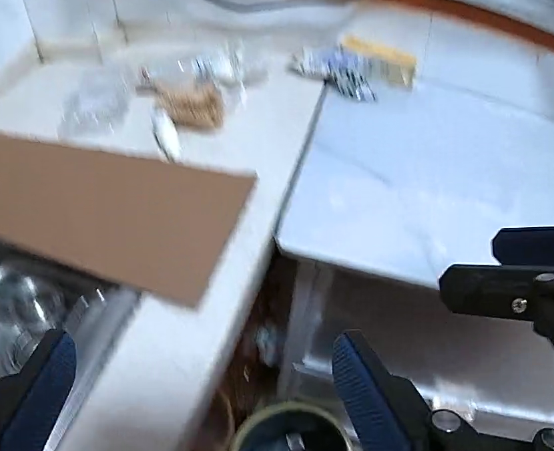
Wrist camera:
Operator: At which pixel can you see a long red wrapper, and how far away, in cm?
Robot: No long red wrapper in view, so I can't say.
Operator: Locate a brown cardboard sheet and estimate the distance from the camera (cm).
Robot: (75, 208), 39.1 cm
